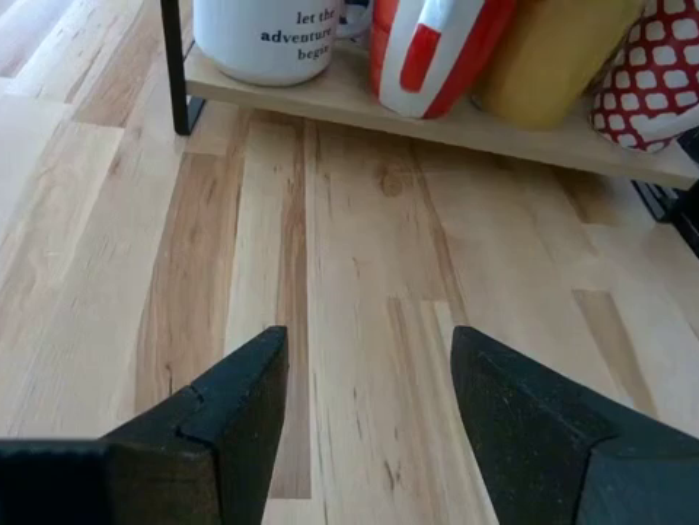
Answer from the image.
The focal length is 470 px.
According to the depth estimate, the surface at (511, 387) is 7.9 cm from the camera.
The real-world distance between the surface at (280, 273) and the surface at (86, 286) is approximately 10.6 cm.
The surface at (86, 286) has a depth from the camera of 24.8 cm.
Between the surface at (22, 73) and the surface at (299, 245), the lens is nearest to the surface at (299, 245).
